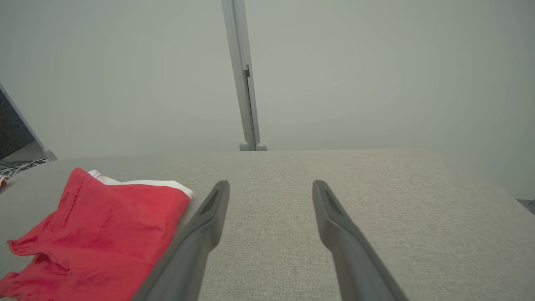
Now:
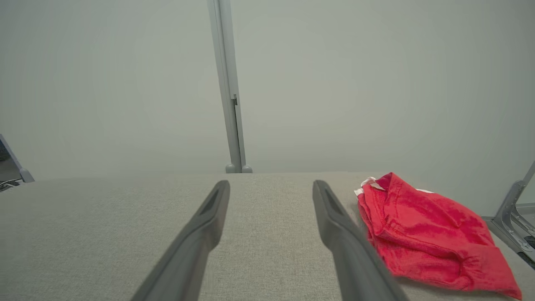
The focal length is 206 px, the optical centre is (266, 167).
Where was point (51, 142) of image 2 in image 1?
[69, 122]
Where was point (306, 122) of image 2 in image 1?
[325, 94]
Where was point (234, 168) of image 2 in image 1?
[248, 146]
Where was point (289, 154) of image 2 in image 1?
[306, 131]
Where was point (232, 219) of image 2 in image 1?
[243, 200]
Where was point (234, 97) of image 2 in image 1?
[246, 68]
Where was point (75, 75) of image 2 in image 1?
[84, 51]
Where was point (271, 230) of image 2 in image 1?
[284, 213]
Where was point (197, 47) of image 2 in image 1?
[206, 13]
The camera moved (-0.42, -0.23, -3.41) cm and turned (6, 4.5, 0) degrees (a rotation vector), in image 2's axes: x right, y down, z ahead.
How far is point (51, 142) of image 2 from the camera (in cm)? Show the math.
In image 1: (69, 122)
Lens distortion: too large to triangulate
Depth by eye ≈ 82.2 cm
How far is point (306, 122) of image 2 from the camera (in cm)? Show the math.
In image 1: (325, 94)
Lens distortion: small
Corrected for the turn = (325, 94) rotated by (-6, -4.5, 0) degrees = (306, 119)
Parallax in y = 119 − 122 = -3 px, too small to triangulate
Depth by eye ≈ 69.8 cm
